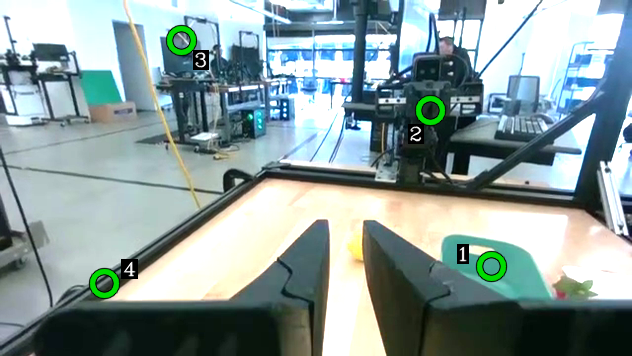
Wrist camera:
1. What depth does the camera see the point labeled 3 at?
About 373.6 cm.
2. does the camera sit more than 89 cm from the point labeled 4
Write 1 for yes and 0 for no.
0
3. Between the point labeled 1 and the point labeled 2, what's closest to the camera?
The point labeled 1.
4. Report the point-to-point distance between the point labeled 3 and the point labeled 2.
About 397.7 cm.
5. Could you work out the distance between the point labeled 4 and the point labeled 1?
About 49.3 cm.
